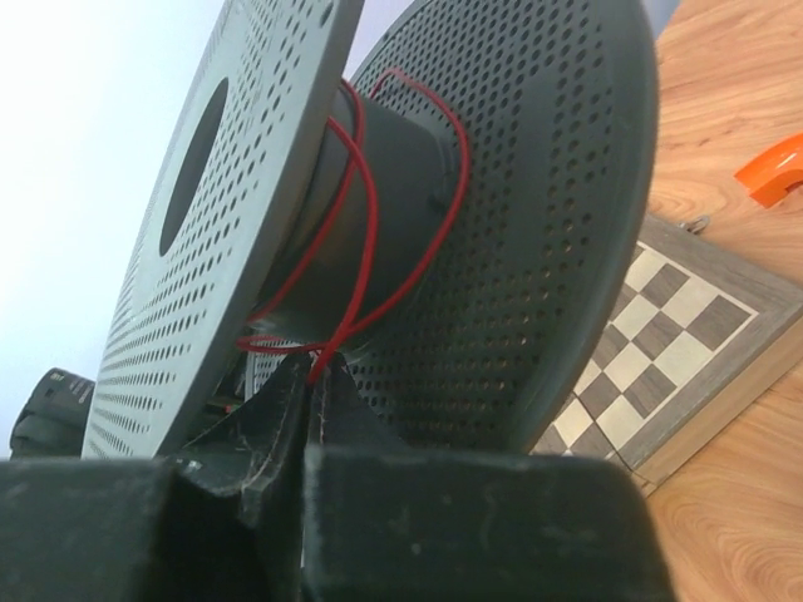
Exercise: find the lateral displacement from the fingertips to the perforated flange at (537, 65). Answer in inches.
From here, 2.2 inches right.
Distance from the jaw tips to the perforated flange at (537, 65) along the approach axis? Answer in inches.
Approx. 1.6 inches.
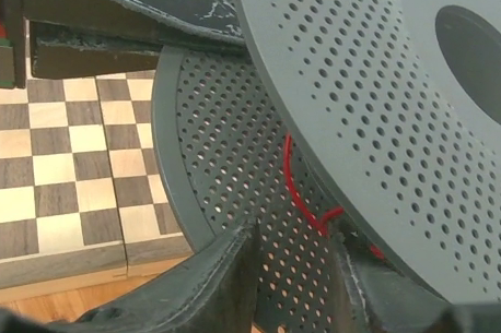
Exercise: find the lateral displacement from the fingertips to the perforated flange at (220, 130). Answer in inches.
From here, 1.0 inches left.
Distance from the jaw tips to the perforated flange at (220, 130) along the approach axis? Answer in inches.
Approx. 1.2 inches.
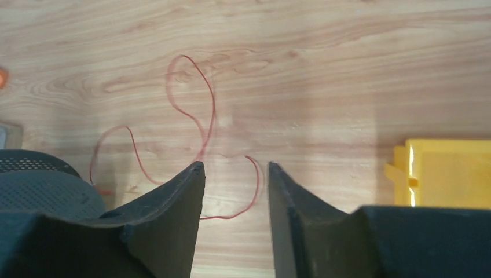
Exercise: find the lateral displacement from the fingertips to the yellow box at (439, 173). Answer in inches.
From here, 8.2 inches right.
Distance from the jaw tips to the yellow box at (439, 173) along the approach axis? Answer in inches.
Approx. 2.1 inches.
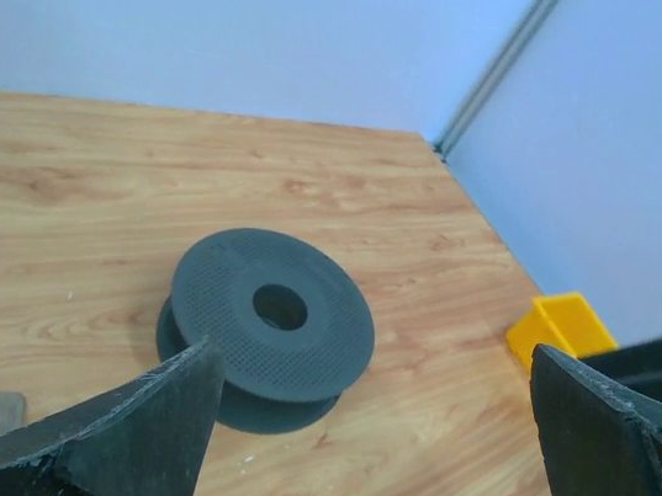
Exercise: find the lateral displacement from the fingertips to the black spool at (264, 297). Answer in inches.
From here, 4.4 inches left.
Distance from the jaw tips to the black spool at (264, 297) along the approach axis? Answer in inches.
Approx. 9.3 inches.
